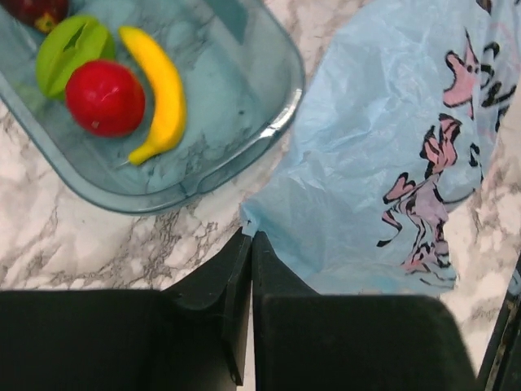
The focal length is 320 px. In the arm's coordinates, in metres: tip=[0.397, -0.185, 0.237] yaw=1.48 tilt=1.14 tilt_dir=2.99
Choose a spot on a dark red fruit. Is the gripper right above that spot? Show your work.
Dark red fruit: pixel (103, 91)
Where the gripper would land: (235, 264)
Gap right in the picture ≈ -0.126 m
Gap up in the picture ≈ 0.152 m
Picture right, in the arm's axes = (cos(yaw), sin(yaw)) = (cos(1.48), sin(1.48)) = (0.091, 0.996)
Picture up, in the arm's axes = (-sin(yaw), cos(yaw)) = (-0.996, 0.091)
Move = gap right × picture right + gap up × picture up = -0.126 × (0.091, 0.996) + 0.152 × (-0.996, 0.091) = (-0.163, -0.112) m
Goal = tip + move = (0.397, -0.185) + (-0.163, -0.112) = (0.234, -0.297) m
Length of the move = √((-0.163)² + (-0.112)²) = 0.198 m
Lined up (within 0.02 m)? 0.198 ≥ 0.02, so no
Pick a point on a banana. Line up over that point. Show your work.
Banana: pixel (168, 121)
Where the gripper would land: (235, 264)
Gap right in the picture ≈ -0.073 m
Gap up in the picture ≈ 0.145 m
Picture right, in the arm's axes = (cos(yaw), sin(yaw)) = (cos(1.48), sin(1.48)) = (0.091, 0.996)
Picture up, in the arm's axes = (-sin(yaw), cos(yaw)) = (-0.996, 0.091)
Move = gap right × picture right + gap up × picture up = -0.073 × (0.091, 0.996) + 0.145 × (-0.996, 0.091) = (-0.151, -0.060) m
Goal = tip + move = (0.397, -0.185) + (-0.151, -0.060) = (0.246, -0.245) m
Length of the move = √((-0.151)² + (-0.060)²) = 0.162 m
Lined up already (within 0.02 m)? 0.162 ≥ 0.02, so no
